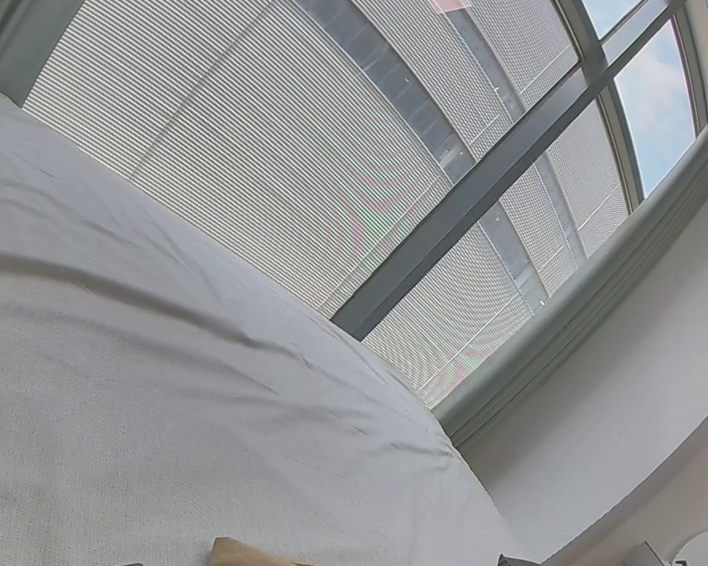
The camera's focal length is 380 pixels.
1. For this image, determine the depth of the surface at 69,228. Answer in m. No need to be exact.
Around 0.5 m.
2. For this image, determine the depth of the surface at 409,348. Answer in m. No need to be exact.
Around 1.7 m.
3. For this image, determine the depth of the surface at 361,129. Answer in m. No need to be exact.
Around 1.3 m.
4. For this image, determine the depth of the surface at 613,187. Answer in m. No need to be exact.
Around 1.9 m.
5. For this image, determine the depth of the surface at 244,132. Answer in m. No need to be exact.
Around 1.1 m.
